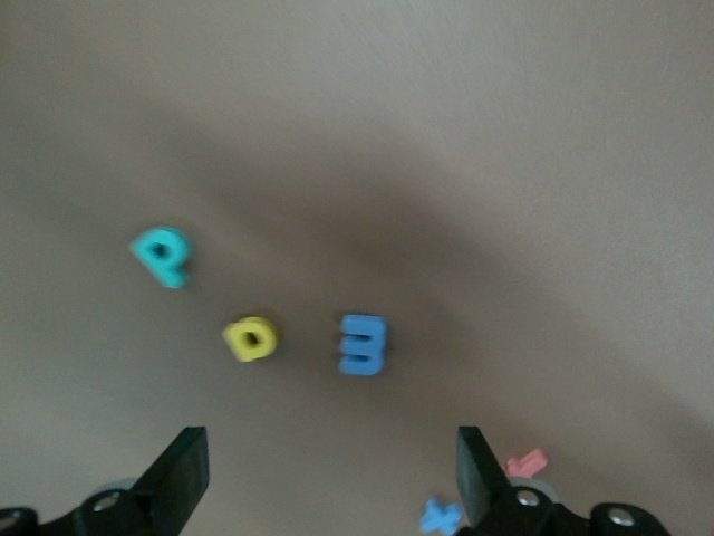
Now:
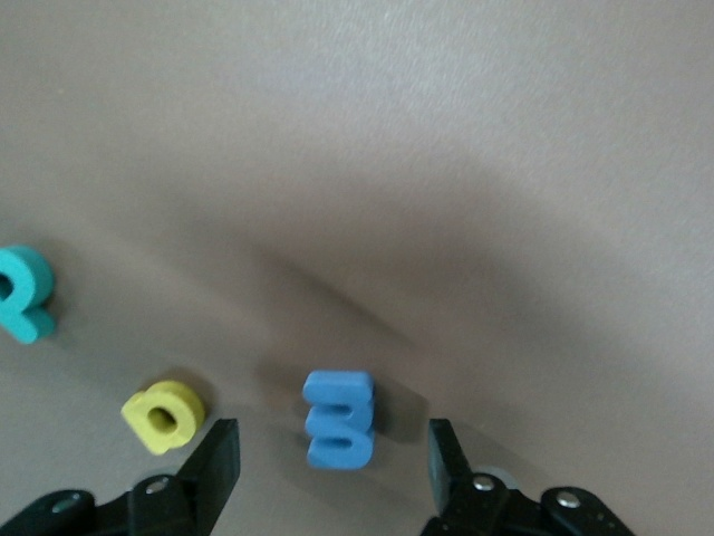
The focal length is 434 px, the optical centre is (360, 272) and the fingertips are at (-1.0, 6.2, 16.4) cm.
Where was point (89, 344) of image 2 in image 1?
[210, 291]
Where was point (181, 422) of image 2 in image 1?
[263, 342]
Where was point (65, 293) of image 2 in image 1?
[197, 258]
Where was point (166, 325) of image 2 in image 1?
[259, 280]
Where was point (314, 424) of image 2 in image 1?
[345, 347]
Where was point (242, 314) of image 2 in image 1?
[306, 275]
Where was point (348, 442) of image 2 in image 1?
[367, 358]
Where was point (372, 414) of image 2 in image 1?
[384, 341]
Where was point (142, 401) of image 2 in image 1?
[240, 327]
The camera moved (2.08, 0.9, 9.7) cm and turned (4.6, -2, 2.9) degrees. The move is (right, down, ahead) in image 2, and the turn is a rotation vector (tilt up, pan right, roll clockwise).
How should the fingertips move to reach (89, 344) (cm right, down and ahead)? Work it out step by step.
In image 1: (210, 291)
Lens distortion: small
Corrected for the turn = (210, 291) rotated by (-4.6, 2, -2.9) degrees = (228, 333)
Disparity in x = 228 - 89 = 139 px
Pixels from centre = 228 - 360 = -132 px
Depth = (focal length × move right - pixels from centre × move ahead) / disparity = (434 × 2.08 - (-132) × 9.7) / 139 = (902.72 - (-1280.4)) / 139 = 2183.12 / 139 = 15.7 cm
Right of the camera = (x - centre x) × depth / focal length = (89 - 360) × 15.7 / 434 = -9.8 cm
Down from the camera = (y - centre y) × depth / focal length = (344 - 272) × 15.7 / 434 = 2.6 cm
From the fingertips = (right, down, depth) - fingertips = (-9.8, 2.6, 15.7) - (-1.0, 6.2, 16.4) = (-8.8, -3.6, -0.7) cm
If I closed now, would that point be between the fingertips? no
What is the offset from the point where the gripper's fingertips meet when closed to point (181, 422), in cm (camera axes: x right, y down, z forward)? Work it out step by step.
In image 1: (263, 342)
Lens distortion: small
Corrected for the turn = (263, 342) rotated by (-4.6, 2, -2.9) degrees = (282, 382)
Disparity in x = 282 - 181 = 101 px
Pixels from centre = 282 - 360 = -78 px
Depth = (focal length × move right - pixels from centre × move ahead) / disparity = (434 × 2.08 - (-78) × 9.7) / 101 = (902.72 - (-756.6)) / 101 = 1659.32 / 101 = 16.4 cm
Right of the camera = (x - centre x) × depth / focal length = (181 - 360) × 16.4 / 434 = -6.8 cm
Down from the camera = (y - centre y) × depth / focal length = (422 - 272) × 16.4 / 434 = 5.7 cm
From the fingertips = (right, down, depth) - fingertips = (-6.8, 5.7, 16.4) - (-1.0, 6.2, 16.4) = (-5.8, -0.5, 0.0) cm
If I closed now, would that point be between the fingertips? no
